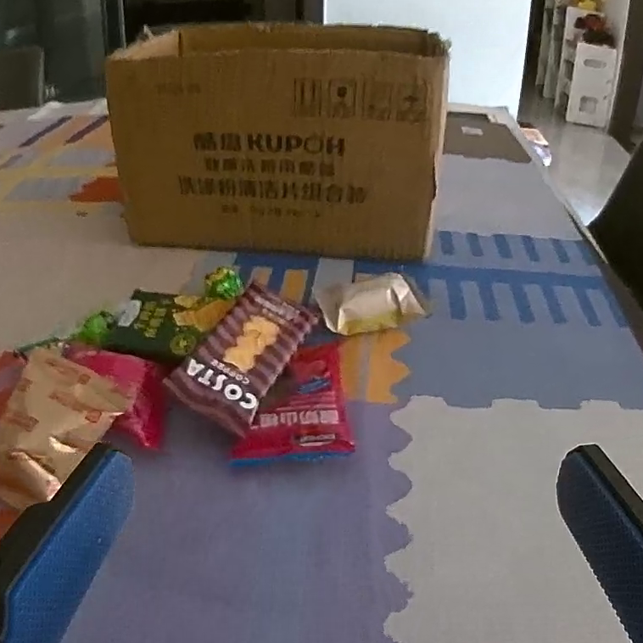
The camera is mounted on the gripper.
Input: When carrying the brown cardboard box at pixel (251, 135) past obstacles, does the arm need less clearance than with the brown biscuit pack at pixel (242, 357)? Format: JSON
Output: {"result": "no"}
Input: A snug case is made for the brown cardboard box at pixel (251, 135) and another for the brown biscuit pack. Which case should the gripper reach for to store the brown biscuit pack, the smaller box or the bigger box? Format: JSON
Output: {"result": "the smaller box"}
